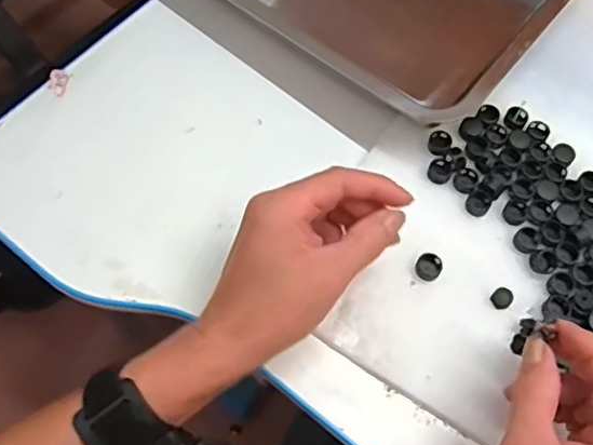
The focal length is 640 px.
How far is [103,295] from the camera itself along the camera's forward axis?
0.435 m

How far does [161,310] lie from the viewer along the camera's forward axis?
0.425 metres

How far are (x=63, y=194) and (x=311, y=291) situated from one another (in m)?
0.217

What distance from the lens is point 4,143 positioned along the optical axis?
0.483m

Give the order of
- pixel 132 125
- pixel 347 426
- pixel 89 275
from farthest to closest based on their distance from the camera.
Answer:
pixel 132 125, pixel 89 275, pixel 347 426

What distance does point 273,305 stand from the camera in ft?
1.124

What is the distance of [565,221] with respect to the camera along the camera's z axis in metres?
0.430

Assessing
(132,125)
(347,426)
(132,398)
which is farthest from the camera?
(132,125)

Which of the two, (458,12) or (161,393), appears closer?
(161,393)

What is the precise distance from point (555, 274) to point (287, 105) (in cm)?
23.4

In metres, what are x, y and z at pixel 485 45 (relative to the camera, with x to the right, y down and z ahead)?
(0.154, -0.143, 0.502)

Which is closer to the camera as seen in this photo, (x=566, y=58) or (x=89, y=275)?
(x=89, y=275)

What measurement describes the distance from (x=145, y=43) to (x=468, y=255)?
0.993ft

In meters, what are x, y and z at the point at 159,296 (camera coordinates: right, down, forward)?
(-0.090, 0.049, 0.433)

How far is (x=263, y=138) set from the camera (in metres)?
0.481

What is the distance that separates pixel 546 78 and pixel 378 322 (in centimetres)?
24.1

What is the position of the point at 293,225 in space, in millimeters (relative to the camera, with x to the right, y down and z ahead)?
(-1, 1, 346)

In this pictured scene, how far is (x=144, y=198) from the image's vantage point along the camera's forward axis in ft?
1.510

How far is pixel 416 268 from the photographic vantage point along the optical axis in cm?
42.6

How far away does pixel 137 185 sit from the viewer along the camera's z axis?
464 mm

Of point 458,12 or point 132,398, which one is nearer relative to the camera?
point 132,398

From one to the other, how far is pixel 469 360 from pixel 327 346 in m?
0.091

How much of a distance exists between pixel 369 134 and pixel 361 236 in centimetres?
14.0
